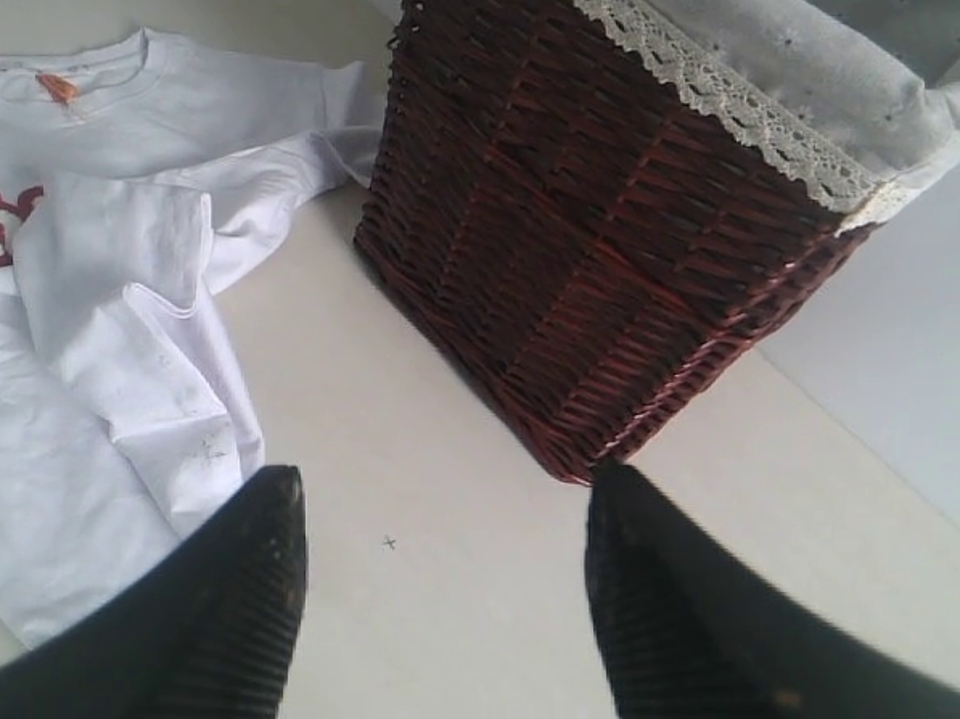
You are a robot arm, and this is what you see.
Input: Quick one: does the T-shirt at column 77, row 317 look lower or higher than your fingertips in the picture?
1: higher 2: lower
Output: 1: higher
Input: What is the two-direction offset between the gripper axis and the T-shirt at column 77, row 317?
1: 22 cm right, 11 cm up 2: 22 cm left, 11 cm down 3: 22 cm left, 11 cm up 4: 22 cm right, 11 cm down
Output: 2: 22 cm left, 11 cm down
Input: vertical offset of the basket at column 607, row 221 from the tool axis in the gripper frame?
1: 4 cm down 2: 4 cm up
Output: 1: 4 cm down
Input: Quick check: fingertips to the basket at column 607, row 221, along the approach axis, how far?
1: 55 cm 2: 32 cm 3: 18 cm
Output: 2: 32 cm
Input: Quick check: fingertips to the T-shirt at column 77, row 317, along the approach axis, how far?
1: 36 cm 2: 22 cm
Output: 1: 36 cm
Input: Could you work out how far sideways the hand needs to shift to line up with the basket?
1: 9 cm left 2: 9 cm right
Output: 2: 9 cm right
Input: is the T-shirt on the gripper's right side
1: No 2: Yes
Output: 1: No
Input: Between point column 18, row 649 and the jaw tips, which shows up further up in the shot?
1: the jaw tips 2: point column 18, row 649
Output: 1: the jaw tips
